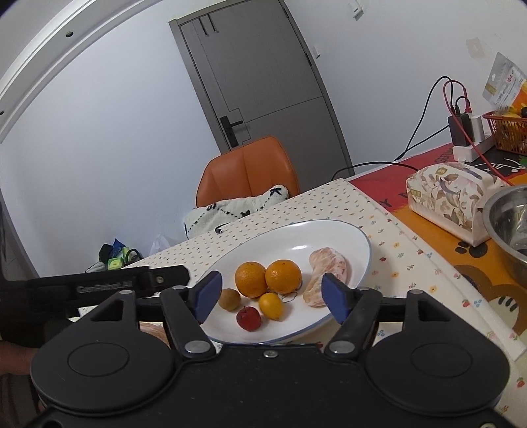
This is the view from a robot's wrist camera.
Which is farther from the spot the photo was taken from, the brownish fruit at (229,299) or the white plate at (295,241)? the white plate
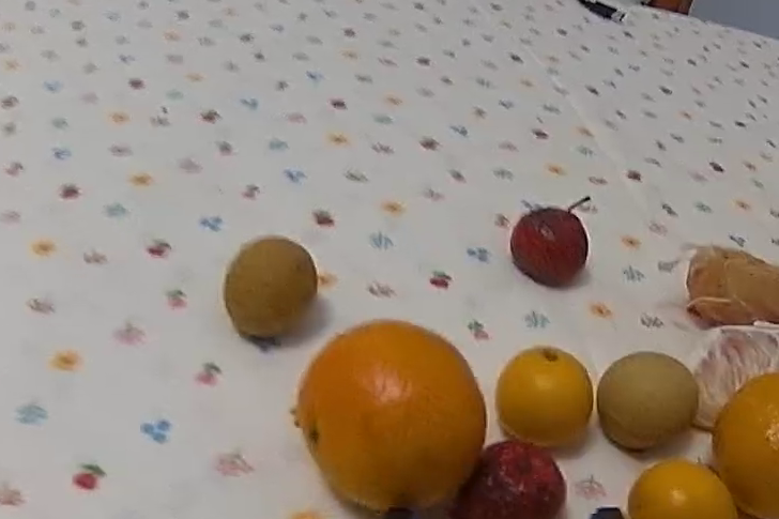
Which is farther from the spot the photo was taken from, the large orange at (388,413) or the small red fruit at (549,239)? the small red fruit
